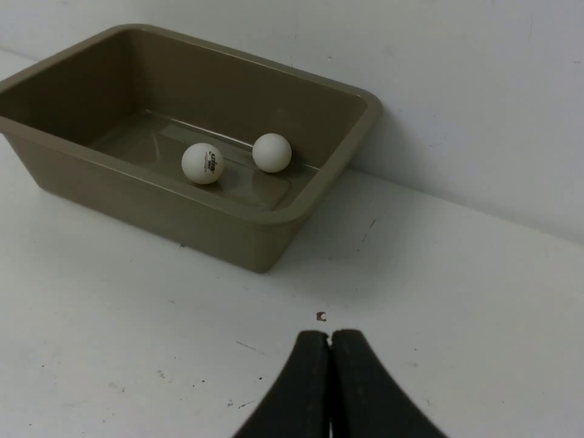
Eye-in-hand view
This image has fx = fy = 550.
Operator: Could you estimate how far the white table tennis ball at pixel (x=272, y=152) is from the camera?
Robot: 55.3 cm
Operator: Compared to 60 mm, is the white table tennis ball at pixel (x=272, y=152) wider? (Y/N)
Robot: N
